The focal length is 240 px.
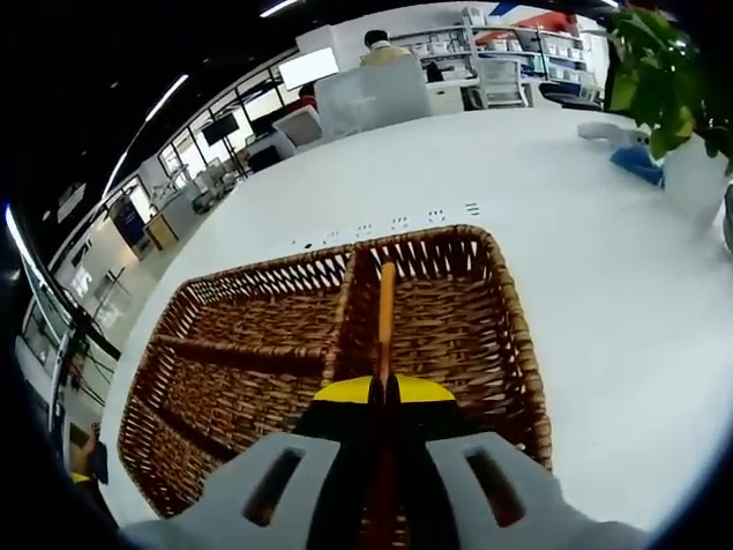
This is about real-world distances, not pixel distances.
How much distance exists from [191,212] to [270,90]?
110.28 inches

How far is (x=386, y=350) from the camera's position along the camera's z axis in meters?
0.118

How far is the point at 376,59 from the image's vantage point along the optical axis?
1.286 meters

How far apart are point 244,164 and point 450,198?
4337 mm

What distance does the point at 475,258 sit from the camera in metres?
0.165

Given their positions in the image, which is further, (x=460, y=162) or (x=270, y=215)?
(x=270, y=215)

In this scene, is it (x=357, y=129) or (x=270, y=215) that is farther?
(x=357, y=129)

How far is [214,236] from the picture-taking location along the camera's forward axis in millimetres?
485

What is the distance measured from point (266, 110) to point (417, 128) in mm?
4679

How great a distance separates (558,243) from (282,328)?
0.262 metres

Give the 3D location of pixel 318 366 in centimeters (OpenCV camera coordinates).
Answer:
(-3.0, 5.6, 13.9)

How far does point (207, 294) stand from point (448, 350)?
27.6 cm

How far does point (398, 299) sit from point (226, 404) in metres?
0.174

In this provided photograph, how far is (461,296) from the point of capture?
0.552 feet

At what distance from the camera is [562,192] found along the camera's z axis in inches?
8.44

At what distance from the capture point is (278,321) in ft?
0.693

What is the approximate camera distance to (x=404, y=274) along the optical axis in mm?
191

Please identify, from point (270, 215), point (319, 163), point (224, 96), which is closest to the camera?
point (270, 215)

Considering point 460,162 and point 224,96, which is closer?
point 460,162

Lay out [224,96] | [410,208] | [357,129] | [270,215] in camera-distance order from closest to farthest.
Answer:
[410,208], [270,215], [357,129], [224,96]

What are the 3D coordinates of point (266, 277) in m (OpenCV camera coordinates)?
(-0.095, 0.003, 0.218)

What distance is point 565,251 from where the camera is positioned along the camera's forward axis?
0.163 meters

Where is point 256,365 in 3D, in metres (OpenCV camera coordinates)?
(-0.087, 0.072, 0.170)
